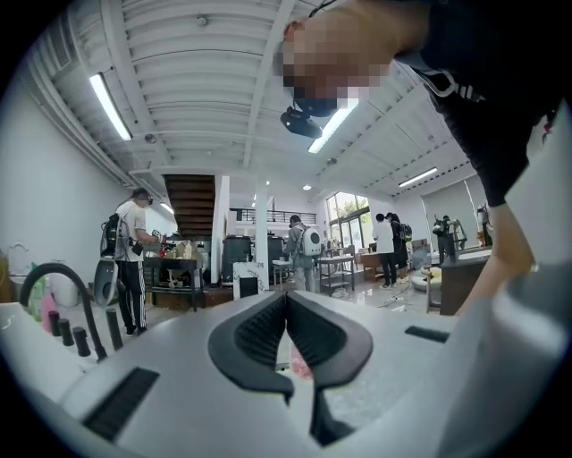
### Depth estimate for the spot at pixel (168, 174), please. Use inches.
93.2 inches or so.

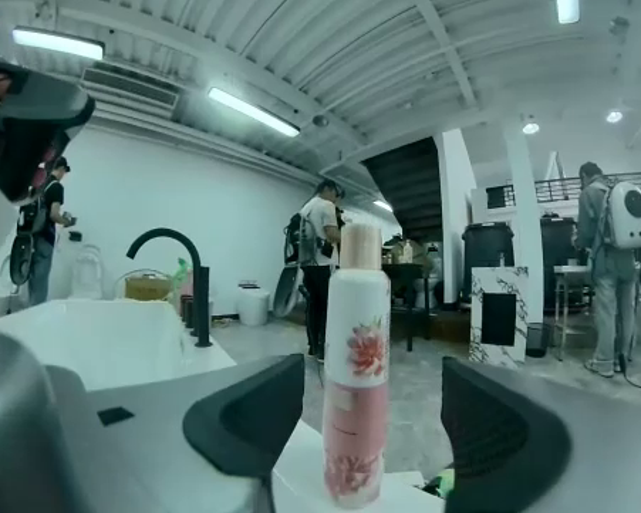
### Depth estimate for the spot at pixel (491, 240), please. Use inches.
72.5 inches or so.

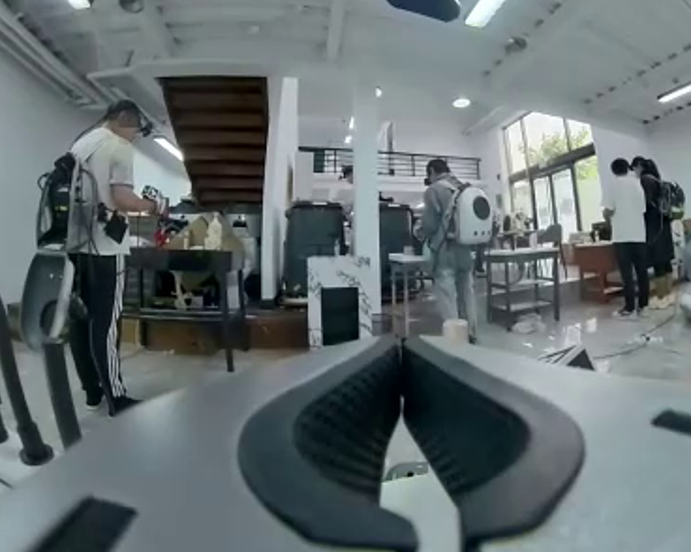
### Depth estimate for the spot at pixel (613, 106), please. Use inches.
89.4 inches or so.

